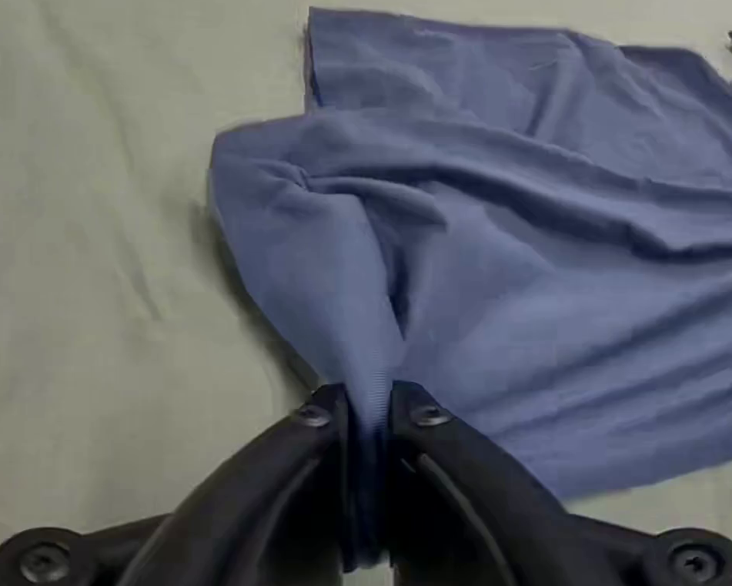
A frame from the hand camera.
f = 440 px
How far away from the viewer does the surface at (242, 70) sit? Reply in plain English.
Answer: 9.3 inches.
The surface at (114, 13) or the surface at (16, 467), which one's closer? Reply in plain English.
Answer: the surface at (16, 467)
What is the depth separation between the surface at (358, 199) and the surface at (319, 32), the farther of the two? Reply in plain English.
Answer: 2.4 inches behind.
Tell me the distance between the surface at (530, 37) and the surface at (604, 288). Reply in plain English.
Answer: About 7.8 inches.
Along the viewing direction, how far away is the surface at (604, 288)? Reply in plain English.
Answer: 7.1 inches or so.
